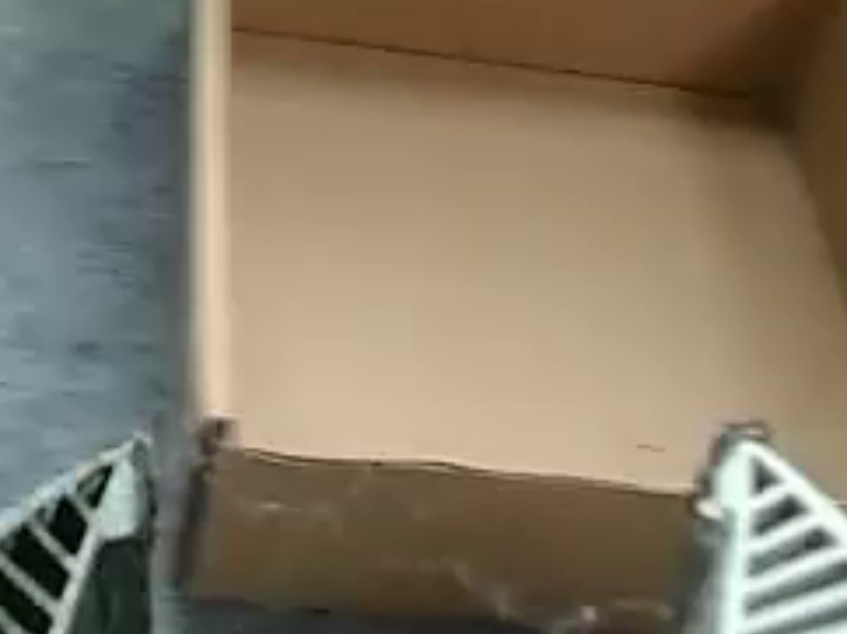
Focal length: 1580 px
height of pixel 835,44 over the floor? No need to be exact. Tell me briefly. It's 0.03 m up.
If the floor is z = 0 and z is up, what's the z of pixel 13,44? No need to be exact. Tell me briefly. Its height is 0.00 m.
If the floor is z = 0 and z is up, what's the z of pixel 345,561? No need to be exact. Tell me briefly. It's 0.02 m up.
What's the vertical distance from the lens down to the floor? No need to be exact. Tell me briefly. It's 0.25 m up.
